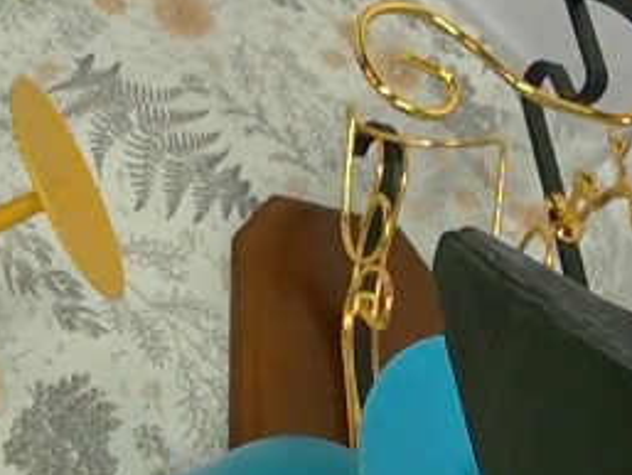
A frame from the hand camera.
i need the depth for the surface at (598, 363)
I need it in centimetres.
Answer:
The depth is 9.9 centimetres.
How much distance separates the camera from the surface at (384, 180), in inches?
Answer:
21.7 inches.
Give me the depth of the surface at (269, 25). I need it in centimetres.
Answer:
The camera is 70.0 centimetres from the surface at (269, 25).
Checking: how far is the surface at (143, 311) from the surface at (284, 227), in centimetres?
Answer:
10.8 centimetres or so.
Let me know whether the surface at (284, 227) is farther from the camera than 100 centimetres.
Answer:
no
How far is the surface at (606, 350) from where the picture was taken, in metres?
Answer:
0.100 metres or so.
